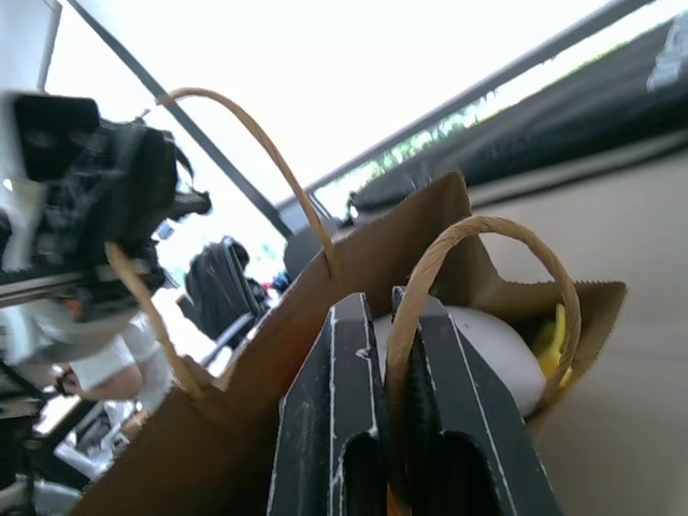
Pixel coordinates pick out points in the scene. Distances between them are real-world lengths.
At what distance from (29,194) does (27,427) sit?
17.0 centimetres

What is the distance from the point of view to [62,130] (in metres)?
0.192

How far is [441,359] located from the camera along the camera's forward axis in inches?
2.66

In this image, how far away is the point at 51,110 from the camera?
188 mm

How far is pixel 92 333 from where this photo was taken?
21.5 centimetres

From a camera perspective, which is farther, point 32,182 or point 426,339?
point 32,182

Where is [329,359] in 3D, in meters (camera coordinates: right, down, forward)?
(-0.002, 0.016, 0.070)

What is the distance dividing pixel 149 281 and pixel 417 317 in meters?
0.141

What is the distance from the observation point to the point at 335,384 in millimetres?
64

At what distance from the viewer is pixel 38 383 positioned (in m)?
0.258

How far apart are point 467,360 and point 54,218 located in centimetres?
17.8

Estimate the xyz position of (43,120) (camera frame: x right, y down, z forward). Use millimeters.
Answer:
(-131, -62, 187)

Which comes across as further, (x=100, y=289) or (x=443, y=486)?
(x=100, y=289)

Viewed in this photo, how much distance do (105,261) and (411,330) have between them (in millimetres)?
147

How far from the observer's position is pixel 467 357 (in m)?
0.069

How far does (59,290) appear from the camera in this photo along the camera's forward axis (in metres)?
0.171

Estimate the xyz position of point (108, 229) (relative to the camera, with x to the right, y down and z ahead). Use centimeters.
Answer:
(-8.9, -1.2, 16.3)

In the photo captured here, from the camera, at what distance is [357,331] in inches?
2.89

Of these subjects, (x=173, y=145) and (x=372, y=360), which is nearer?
(x=372, y=360)

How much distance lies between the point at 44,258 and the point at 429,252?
0.541 ft
